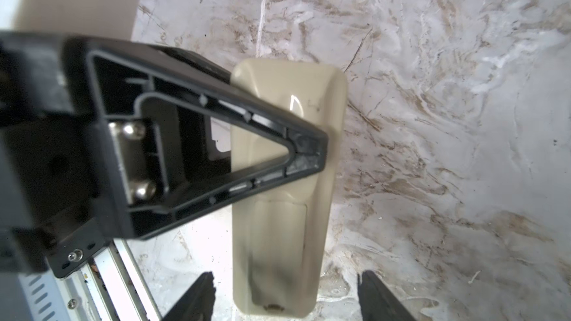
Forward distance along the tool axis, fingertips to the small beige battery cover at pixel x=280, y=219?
about 1.7 cm
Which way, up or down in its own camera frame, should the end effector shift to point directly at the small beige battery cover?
up
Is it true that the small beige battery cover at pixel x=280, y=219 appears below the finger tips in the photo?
no
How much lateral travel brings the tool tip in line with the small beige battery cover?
left 0.2 cm
